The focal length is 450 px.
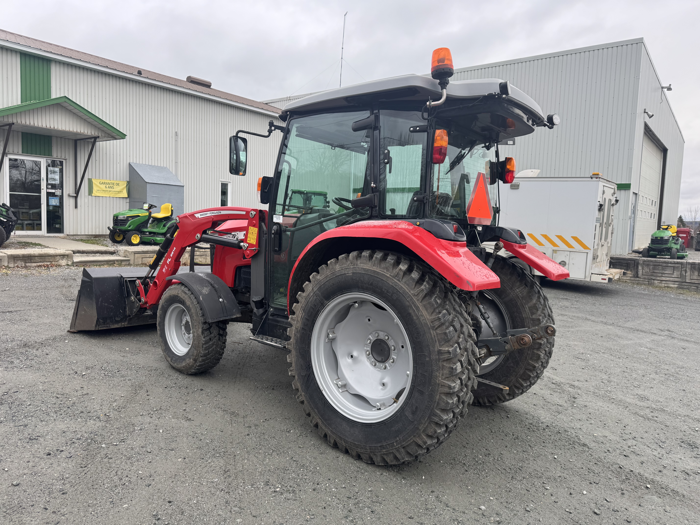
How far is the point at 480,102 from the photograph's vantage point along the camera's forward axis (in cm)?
282

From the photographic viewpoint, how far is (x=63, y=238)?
13.6m

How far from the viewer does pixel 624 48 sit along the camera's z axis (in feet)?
51.2

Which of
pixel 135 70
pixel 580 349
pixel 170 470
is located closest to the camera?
pixel 170 470

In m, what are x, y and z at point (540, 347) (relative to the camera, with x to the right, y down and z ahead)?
(1.43, 0.64, 3.40)

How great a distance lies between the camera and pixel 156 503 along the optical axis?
7.37ft

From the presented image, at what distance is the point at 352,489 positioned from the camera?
2453 mm

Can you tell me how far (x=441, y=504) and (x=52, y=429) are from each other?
2436mm

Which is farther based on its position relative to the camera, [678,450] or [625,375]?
[625,375]

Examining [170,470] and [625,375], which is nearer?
[170,470]

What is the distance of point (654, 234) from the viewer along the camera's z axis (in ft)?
53.4

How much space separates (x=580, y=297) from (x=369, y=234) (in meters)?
8.62

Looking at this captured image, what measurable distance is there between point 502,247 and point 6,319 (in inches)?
221

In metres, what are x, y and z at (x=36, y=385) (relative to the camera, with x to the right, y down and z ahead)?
(-2.44, 0.96, 3.54)

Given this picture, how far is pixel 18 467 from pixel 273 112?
1983 centimetres

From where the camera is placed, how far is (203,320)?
148 inches

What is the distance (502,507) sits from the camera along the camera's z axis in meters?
2.36

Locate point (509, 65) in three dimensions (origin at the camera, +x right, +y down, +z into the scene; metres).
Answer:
(6.44, -7.95, 18.36)

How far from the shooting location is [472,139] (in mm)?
3348

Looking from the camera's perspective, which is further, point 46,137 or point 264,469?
point 46,137

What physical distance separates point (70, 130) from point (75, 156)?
57.9 inches

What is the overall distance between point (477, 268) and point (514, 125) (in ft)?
4.47

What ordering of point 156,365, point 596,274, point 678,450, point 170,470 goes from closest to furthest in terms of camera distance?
point 170,470 < point 678,450 < point 156,365 < point 596,274
